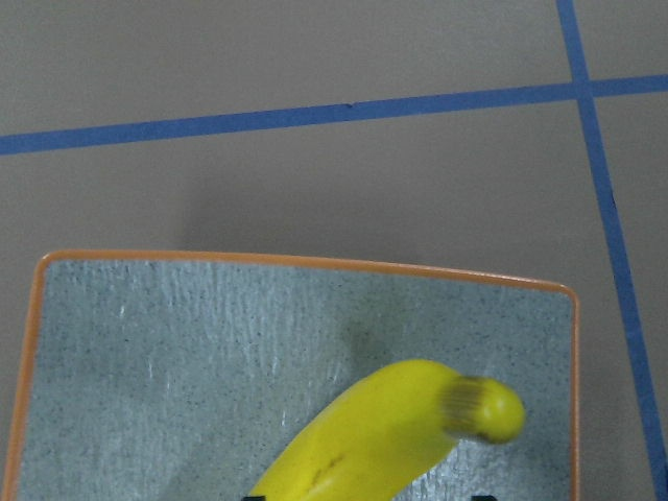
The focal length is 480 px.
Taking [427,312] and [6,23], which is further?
[6,23]

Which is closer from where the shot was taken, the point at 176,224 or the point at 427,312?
the point at 427,312

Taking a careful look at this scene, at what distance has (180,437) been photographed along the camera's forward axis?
0.598 ft

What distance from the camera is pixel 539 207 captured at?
26.5 centimetres

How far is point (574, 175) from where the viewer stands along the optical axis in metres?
0.269

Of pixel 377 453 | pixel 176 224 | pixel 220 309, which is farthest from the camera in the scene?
pixel 176 224

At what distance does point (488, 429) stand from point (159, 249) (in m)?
0.180

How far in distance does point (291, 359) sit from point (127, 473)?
0.237 feet

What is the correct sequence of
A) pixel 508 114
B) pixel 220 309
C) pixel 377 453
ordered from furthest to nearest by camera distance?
pixel 508 114 → pixel 220 309 → pixel 377 453

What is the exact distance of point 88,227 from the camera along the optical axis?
0.800ft

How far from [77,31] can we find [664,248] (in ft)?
1.115

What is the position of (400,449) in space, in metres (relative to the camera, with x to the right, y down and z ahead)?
(0.019, 0.057, 0.141)

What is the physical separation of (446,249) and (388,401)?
131 millimetres

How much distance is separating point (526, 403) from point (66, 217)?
232 millimetres

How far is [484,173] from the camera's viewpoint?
265 millimetres

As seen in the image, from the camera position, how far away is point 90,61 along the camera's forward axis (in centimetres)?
25.5

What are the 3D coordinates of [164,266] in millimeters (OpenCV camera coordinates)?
(-64, 5, 183)

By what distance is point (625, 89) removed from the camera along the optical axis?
0.914ft

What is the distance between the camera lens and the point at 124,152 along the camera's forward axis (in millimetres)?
250

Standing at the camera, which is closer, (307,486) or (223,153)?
(307,486)

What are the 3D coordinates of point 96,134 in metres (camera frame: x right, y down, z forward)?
(-0.123, -0.061, 0.250)

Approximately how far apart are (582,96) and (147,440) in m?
0.281

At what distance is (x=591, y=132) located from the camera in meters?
0.273
